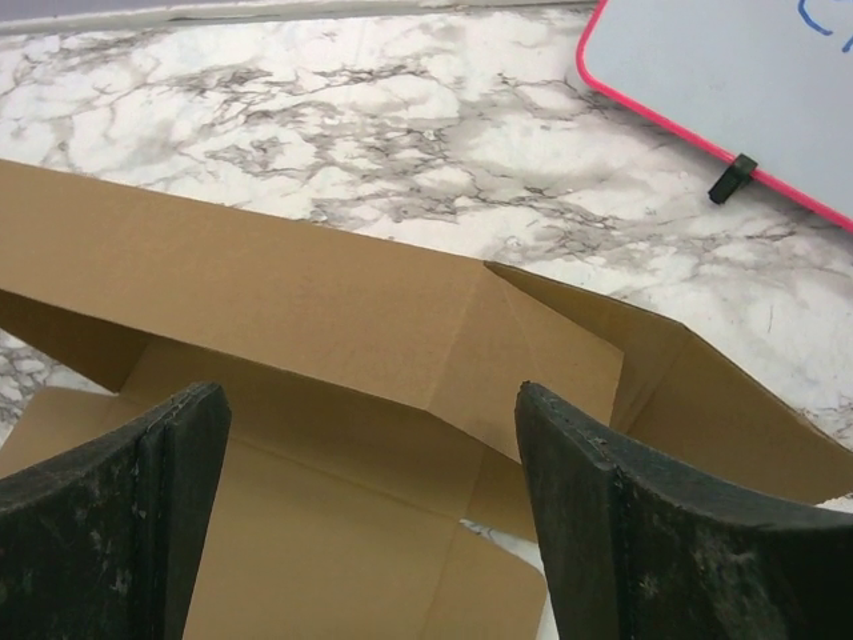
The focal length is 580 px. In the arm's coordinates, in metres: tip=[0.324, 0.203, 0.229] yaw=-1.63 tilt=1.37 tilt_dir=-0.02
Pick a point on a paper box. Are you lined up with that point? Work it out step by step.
Paper box: at (372, 340)
Spot straight below the gripper: (449, 527)
Gap right in the picture ~ -0.007 m
Gap up in the picture ~ 0.033 m
Picture right, in the arm's axes = (cos(yaw), sin(yaw)) = (cos(-1.63), sin(-1.63)) = (-0.059, -0.998)
Picture up, in the arm's axes = (-sin(yaw), cos(yaw)) = (0.998, -0.059)
Move = gap right * picture right + gap up * picture up = -0.007 * (-0.059, -0.998) + 0.033 * (0.998, -0.059) = (0.033, 0.005) m
New position = tip + move = (0.324, 0.203) + (0.033, 0.005) = (0.357, 0.208) m
Distance to move = sqrt(0.033**2 + 0.005**2) = 0.033 m
Lined up (within 0.02 m)? 0.033 >= 0.02, so no
